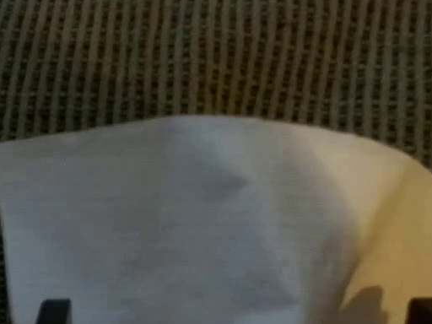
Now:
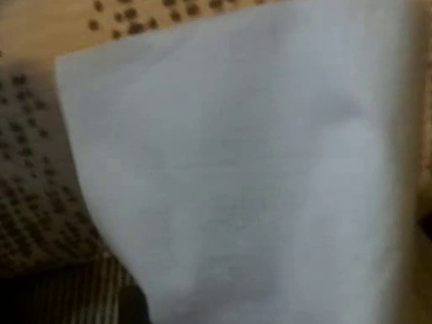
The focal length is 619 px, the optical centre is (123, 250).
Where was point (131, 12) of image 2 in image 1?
out of view
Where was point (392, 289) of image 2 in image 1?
moved
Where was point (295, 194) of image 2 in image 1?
moved
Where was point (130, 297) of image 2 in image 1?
on the gripper
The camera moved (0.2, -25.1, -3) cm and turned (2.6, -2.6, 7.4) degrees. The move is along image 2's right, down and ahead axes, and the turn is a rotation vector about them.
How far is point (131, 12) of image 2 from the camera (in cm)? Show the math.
Match in image 1: out of view, so can't triangulate
Depth by eye ≈ 26.2 cm
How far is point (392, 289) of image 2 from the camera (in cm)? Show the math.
Match in image 1: it moved, so can't triangulate
Depth by eye ≈ 12.6 cm
